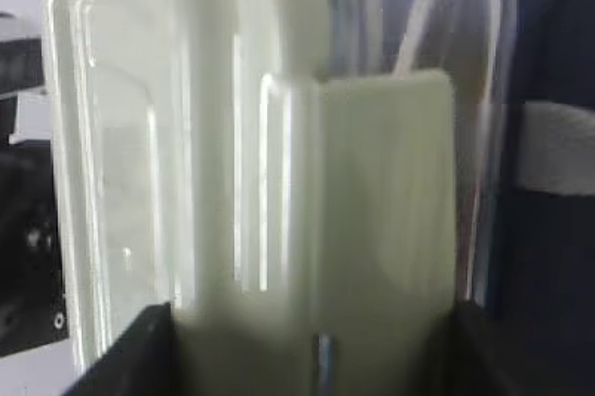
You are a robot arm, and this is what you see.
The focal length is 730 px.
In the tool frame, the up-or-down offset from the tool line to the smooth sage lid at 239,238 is 2.8 centimeters up.
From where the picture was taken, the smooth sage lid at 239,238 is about 9.7 centimeters away.
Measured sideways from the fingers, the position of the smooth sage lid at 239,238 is 0.9 centimeters left.
